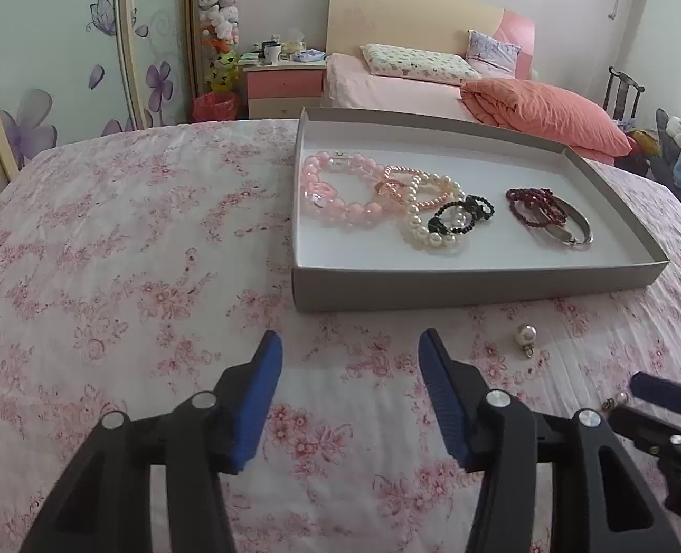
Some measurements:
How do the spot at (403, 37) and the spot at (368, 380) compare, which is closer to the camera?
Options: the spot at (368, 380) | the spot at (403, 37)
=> the spot at (368, 380)
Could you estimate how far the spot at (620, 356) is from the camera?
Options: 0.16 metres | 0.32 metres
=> 0.16 metres
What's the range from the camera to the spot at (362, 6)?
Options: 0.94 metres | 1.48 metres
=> 1.48 metres
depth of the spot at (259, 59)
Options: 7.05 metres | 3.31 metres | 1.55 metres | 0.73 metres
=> 1.55 metres
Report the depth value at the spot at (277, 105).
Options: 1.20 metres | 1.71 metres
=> 1.71 metres
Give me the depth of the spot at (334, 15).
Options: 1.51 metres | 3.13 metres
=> 1.51 metres
